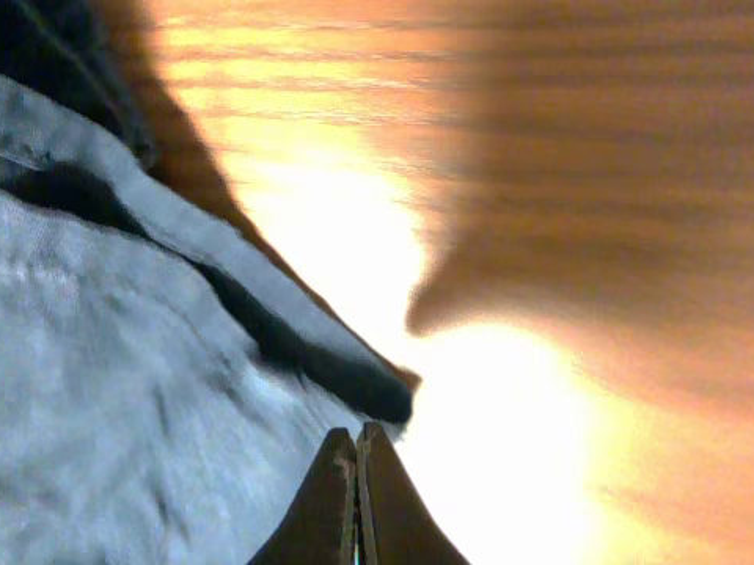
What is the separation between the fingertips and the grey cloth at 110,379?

Around 0.068 m.

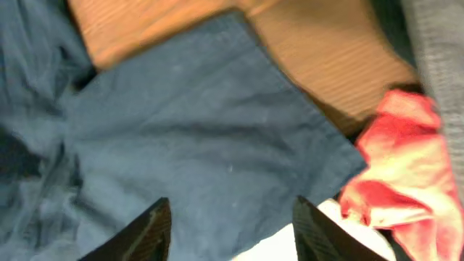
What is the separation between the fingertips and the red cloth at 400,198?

Around 0.185 m.

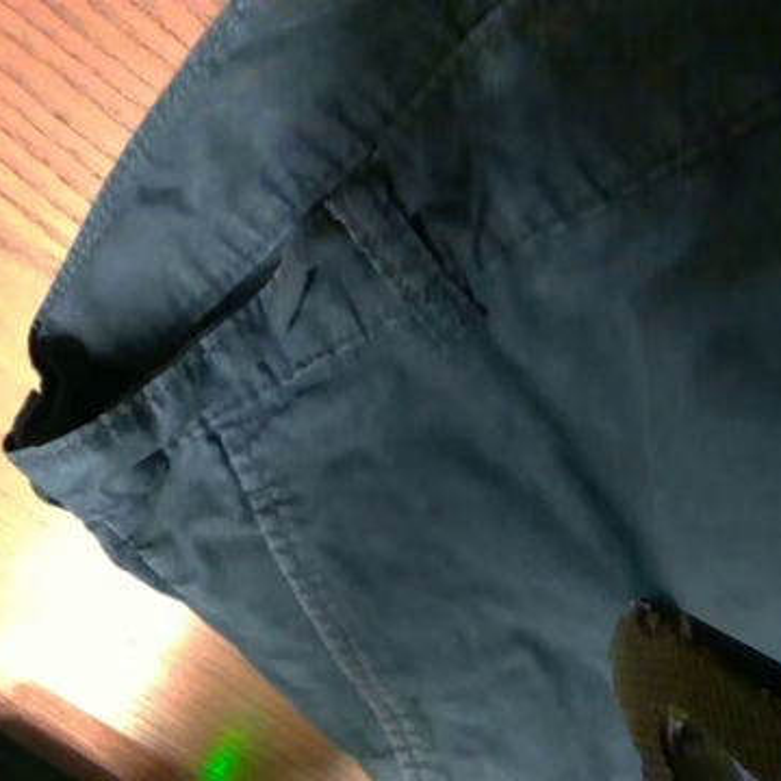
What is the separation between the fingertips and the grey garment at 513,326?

Around 0.093 m.

